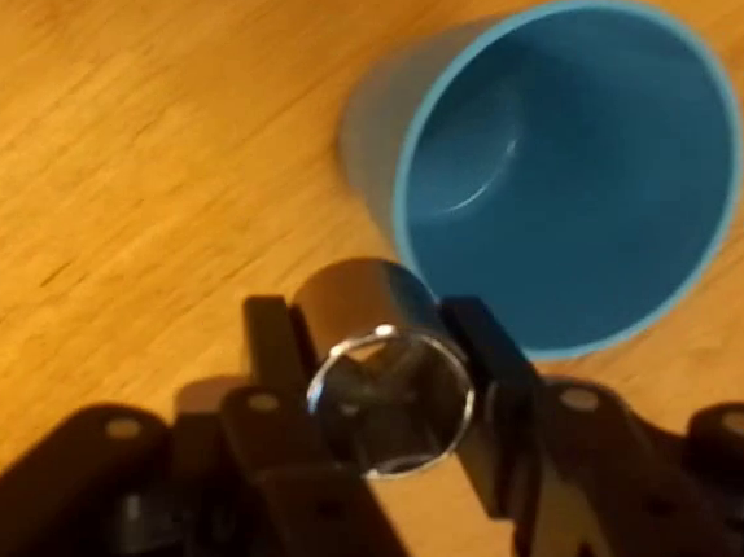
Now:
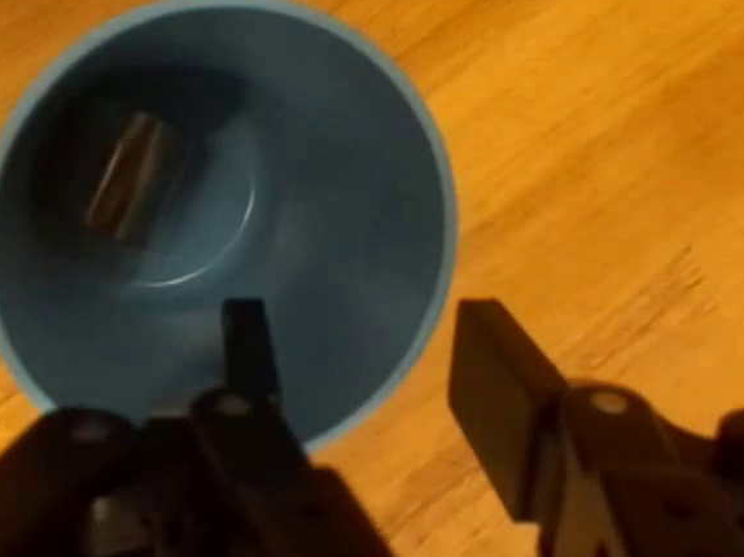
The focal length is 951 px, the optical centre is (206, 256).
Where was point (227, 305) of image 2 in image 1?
moved
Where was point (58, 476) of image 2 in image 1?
on the gripper
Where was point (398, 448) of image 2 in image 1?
hidden
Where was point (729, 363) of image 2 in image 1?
out of view
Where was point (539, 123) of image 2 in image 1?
[704, 20]
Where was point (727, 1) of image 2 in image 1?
out of view
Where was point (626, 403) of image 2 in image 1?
on the gripper
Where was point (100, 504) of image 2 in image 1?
on the gripper
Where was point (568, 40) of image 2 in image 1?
out of view
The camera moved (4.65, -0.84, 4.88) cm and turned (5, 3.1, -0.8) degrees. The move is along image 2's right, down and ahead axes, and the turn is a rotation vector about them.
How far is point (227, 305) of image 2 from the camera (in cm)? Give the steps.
Match in image 1: it moved, so can't triangulate
Depth by eye: about 16.2 cm
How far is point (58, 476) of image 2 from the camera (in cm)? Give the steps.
Match in image 1: it moves with the camera, so can't triangulate
Depth by eye: about 10.9 cm
